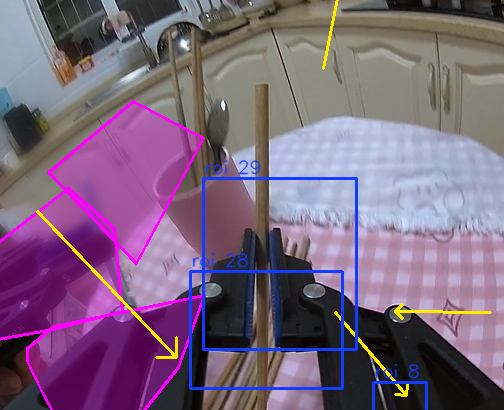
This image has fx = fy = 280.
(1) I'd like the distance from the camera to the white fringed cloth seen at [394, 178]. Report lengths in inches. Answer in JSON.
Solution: {"result_in": 11.4}
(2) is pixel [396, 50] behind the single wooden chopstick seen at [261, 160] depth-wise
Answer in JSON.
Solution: {"result": true}
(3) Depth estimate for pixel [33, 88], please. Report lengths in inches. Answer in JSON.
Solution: {"result_in": 44.0}
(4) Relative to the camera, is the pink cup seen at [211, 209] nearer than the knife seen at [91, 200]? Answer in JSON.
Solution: {"result": false}
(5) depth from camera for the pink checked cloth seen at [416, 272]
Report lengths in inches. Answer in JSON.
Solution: {"result_in": 8.2}
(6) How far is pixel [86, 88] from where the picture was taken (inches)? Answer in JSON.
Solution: {"result_in": 51.6}
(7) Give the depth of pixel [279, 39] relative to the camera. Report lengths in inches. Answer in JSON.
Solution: {"result_in": 42.6}
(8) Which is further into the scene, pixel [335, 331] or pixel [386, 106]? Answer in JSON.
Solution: {"result": "pixel [386, 106]"}
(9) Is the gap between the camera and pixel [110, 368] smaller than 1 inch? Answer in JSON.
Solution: {"result": false}
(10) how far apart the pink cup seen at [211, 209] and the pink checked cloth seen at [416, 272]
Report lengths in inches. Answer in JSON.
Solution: {"result_in": 7.5}
